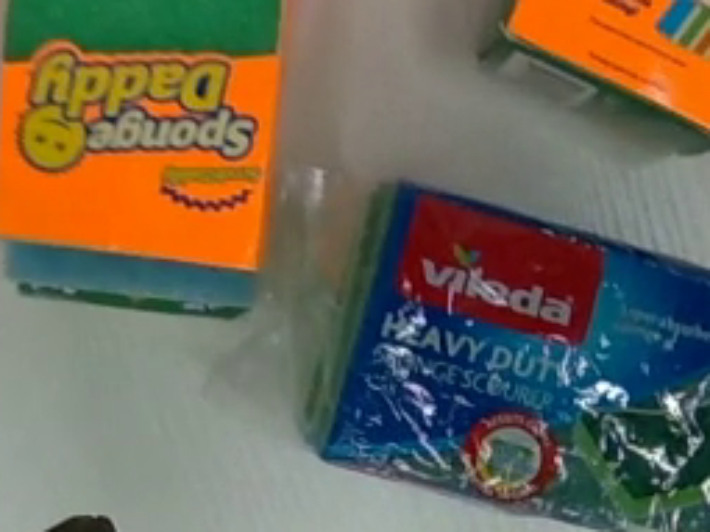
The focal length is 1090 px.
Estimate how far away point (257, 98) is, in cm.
27.8
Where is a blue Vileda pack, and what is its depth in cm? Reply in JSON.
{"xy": [549, 369], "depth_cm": 27.9}
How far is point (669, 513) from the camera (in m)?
0.290
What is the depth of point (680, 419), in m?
0.286
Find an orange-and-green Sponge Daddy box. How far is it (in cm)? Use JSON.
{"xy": [140, 40], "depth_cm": 27.2}
